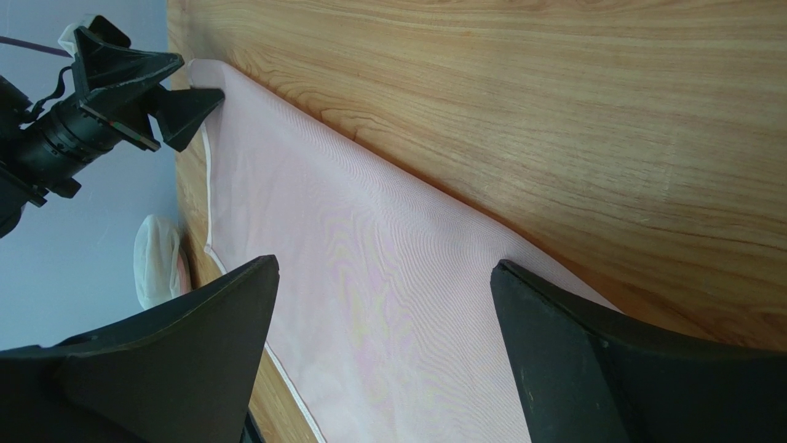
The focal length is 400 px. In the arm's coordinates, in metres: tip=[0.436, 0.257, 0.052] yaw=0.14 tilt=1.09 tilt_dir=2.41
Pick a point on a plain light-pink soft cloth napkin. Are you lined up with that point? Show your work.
Plain light-pink soft cloth napkin: pixel (386, 348)
Where the gripper would land if lowered vertically: (453, 252)
Gap right in the image: about -0.052 m
Gap up in the image: about -0.064 m
Image right, in the arm's axes = (cos(yaw), sin(yaw)) = (cos(0.14), sin(0.14)) = (0.990, 0.140)
Image up, in the arm's axes = (-sin(yaw), cos(yaw)) = (-0.140, 0.990)
Move = gap right * image right + gap up * image up = -0.052 * (0.990, 0.140) + (-0.064) * (-0.140, 0.990) = (-0.043, -0.071) m
Target = tip + move = (0.436, 0.257) + (-0.043, -0.071) = (0.393, 0.186) m
Distance to move = sqrt((-0.043)^2 + (-0.071)^2) = 0.083 m
Lined up (within 0.02 m)? 0.083 >= 0.02, so no
